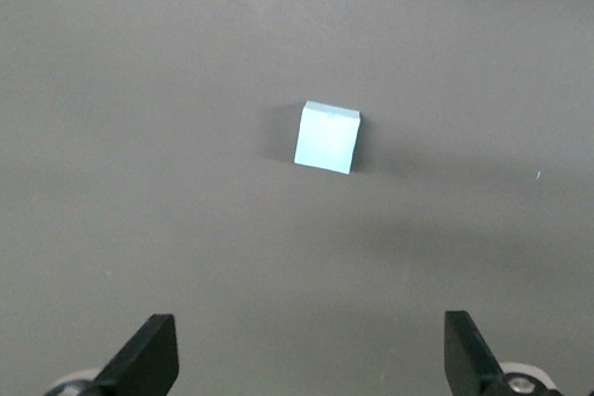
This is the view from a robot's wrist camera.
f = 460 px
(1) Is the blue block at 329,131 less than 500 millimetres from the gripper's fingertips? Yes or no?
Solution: yes
